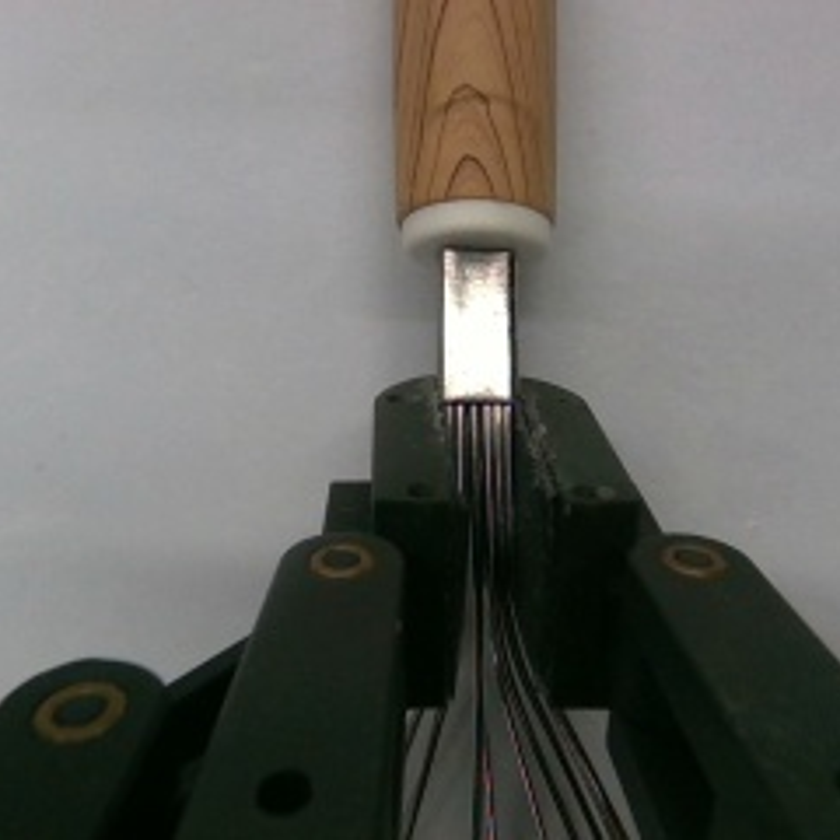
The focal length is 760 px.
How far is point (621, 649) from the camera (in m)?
0.076
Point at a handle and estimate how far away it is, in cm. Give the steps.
Location: (477, 106)
Endpoints: (393, 124), (554, 124)
Size in pixels = 554 - 393 = 161 px
Actual size: about 2.4 cm
Distance = focal length * actual size / size in pixels = 760 * 2.4 / 161 = 11.3 cm
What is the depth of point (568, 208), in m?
0.116
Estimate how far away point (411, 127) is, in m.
0.108
